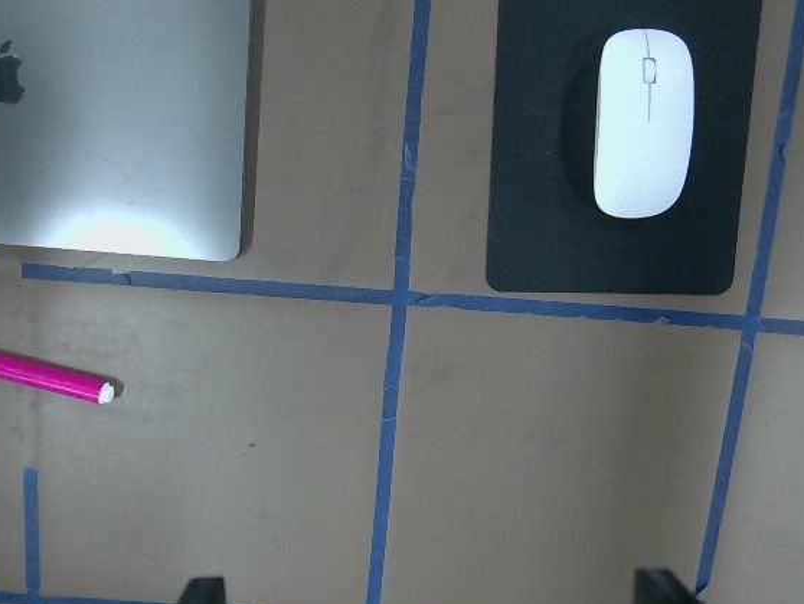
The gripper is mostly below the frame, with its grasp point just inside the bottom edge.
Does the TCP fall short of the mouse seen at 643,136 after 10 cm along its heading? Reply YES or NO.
YES
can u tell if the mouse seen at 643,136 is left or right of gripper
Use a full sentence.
In the photo, the mouse seen at 643,136 is found to the right of the gripper.
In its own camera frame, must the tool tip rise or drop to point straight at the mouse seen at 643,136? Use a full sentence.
The gripper, to aim squarely at the mouse seen at 643,136, must move in the image up.
